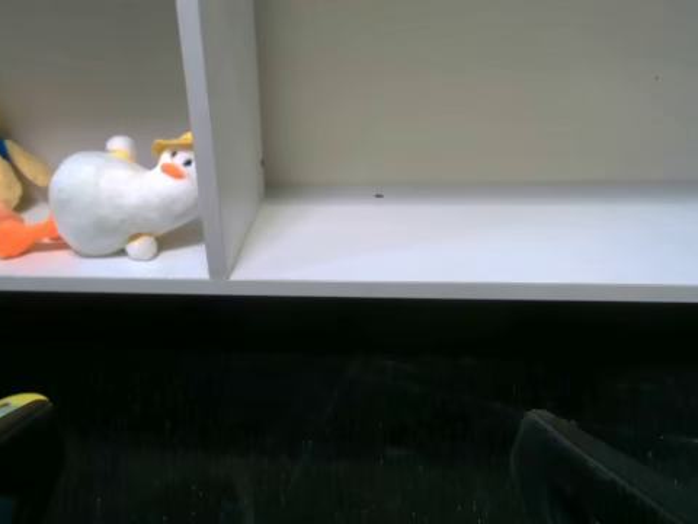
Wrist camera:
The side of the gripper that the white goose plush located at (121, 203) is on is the left.
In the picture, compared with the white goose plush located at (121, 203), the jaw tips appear lower.
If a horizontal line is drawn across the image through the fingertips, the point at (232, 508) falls below it.
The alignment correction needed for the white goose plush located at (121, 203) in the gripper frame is 0.119 m left and 0.043 m down.
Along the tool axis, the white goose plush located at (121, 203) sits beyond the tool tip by 0.233 m.
